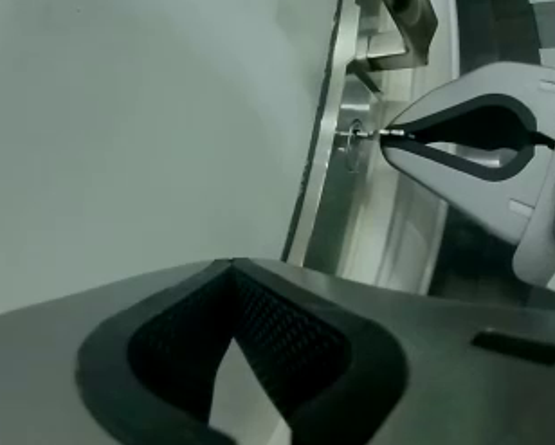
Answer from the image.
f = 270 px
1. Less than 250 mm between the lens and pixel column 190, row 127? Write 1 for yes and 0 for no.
1
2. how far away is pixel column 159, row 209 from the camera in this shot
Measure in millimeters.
Approximately 108 mm
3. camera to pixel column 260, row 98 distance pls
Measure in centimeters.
Approximately 13.1 cm
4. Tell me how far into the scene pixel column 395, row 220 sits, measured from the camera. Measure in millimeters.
Approximately 234 mm
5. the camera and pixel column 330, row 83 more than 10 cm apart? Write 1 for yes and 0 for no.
1
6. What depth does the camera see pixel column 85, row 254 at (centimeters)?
Approximately 9.1 cm
